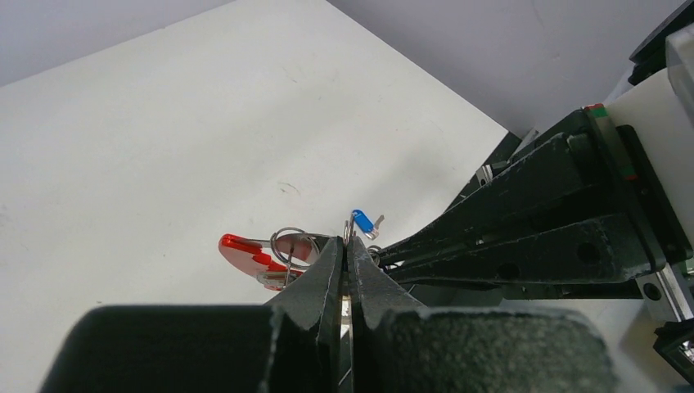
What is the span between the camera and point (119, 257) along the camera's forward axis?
50.3 centimetres

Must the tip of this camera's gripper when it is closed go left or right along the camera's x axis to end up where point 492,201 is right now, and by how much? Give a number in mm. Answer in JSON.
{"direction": "right", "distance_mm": 59}

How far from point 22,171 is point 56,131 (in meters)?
0.08

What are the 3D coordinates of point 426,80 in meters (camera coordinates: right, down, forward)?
(0.181, -0.287, 0.853)

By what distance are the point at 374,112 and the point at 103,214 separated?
20.60 inches

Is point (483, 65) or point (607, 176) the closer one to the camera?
point (607, 176)

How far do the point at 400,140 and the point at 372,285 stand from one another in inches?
26.17

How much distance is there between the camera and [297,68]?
77.7cm

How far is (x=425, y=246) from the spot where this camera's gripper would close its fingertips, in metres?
0.04

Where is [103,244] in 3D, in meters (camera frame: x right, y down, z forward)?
(-0.358, 0.064, 0.507)

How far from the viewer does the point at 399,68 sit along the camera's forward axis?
85.3 centimetres

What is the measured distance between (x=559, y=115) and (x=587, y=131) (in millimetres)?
794

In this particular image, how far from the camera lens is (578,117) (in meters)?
0.12

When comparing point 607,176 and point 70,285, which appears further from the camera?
point 70,285

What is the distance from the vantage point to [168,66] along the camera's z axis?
70.1 centimetres

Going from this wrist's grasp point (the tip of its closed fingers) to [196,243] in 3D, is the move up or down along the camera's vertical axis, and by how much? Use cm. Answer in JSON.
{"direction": "down", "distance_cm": 4.8}

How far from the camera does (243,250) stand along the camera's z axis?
0.564 feet

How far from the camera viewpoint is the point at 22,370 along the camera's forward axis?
417 mm

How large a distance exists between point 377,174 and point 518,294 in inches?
20.53

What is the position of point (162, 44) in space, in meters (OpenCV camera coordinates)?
(-0.392, -0.322, 0.728)

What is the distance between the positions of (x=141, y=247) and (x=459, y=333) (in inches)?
22.91

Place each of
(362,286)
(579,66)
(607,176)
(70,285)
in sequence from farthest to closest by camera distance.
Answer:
(579,66) > (70,285) > (607,176) > (362,286)

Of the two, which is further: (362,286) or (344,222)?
(344,222)

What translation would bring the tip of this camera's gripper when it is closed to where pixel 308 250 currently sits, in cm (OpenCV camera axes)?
(-1.8, 0.4, 0.9)

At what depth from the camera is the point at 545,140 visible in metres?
0.14

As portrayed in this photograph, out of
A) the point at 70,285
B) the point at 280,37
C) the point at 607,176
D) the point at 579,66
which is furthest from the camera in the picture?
the point at 280,37

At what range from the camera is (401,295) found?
86 millimetres
